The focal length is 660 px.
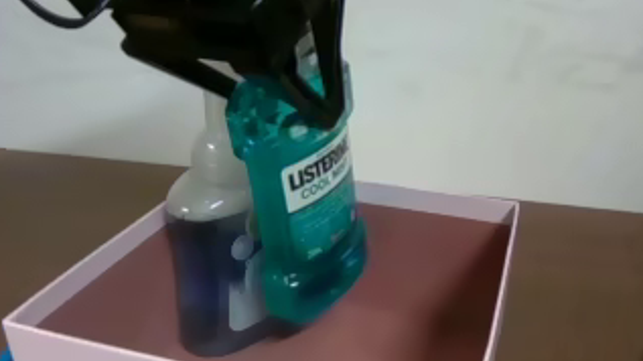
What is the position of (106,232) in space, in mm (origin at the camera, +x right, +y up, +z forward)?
(-174, -43, 555)

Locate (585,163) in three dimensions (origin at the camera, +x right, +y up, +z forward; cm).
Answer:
(24.1, 1.6, 58.3)

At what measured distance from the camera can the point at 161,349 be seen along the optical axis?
382 mm

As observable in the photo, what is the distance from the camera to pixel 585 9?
536 mm

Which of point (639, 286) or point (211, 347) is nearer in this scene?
point (211, 347)

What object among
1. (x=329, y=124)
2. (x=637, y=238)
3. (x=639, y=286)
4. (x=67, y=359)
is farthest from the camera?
(x=637, y=238)

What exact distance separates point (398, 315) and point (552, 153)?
253mm

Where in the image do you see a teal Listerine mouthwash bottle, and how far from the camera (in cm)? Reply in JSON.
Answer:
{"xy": [299, 193], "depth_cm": 33.5}

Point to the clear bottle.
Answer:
[211, 264]

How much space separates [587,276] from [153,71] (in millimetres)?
439

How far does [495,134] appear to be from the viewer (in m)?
0.596

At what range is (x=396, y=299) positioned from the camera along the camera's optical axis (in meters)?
0.429

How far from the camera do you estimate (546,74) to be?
564mm

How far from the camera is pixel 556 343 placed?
0.402 m

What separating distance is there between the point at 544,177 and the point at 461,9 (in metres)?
0.170

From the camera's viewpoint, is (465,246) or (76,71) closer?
(465,246)

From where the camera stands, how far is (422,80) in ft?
1.955

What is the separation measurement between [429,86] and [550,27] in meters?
0.115

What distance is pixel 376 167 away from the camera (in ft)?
2.099
